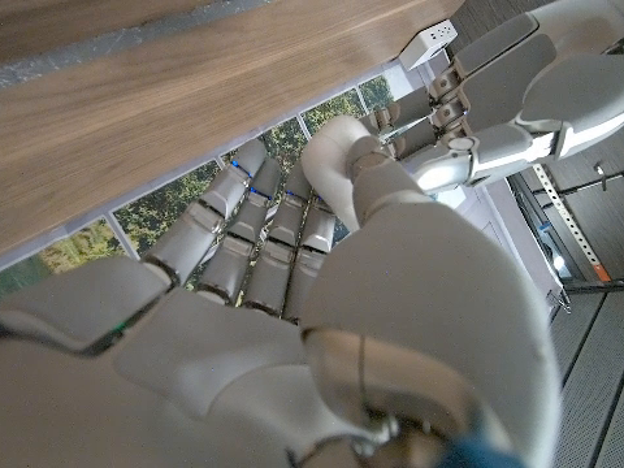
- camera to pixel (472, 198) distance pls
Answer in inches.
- 34.6 in
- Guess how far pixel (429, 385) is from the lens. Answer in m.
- 0.050 m
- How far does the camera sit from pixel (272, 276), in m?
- 0.119 m
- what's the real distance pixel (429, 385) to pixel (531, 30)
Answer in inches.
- 9.4 in
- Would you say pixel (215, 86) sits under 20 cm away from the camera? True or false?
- false
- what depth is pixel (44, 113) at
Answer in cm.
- 22.5 cm
